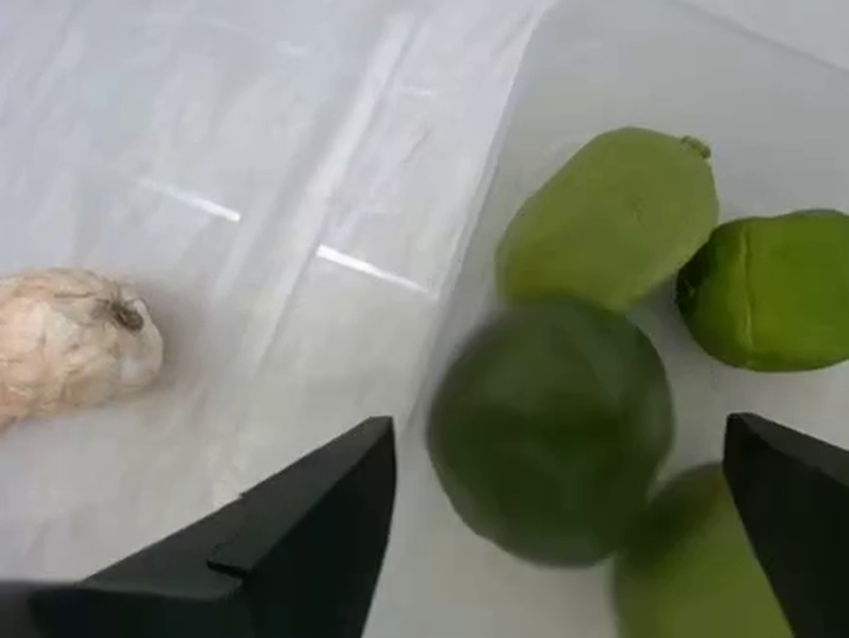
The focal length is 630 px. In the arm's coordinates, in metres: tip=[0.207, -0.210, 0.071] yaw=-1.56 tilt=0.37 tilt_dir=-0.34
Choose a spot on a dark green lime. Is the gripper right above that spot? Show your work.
Dark green lime: at (550, 430)
Where the gripper would land: (546, 440)
Error right in the image ≈ 0.001 m
Error up in the image ≈ 0.002 m
Image right, in the arm's axes = (cos(yaw), sin(yaw)) = (cos(-1.56), sin(-1.56)) = (0.011, -1.000)
Image up, in the arm's axes = (-sin(yaw), cos(yaw)) = (1.000, 0.011)
Move = error right × image right + error up × image up = 0.001 × (0.011, -1.000) + 0.002 × (1.000, 0.011) = (0.002, -0.001) m
Target = tip + move = (0.207, -0.210) + (0.002, -0.001) = (0.209, -0.211) m
Distance to move = √(0.002² + (-0.001)²) = 0.002 m
Lined up (within 0.02 m)? 0.002 < 0.02, so yes
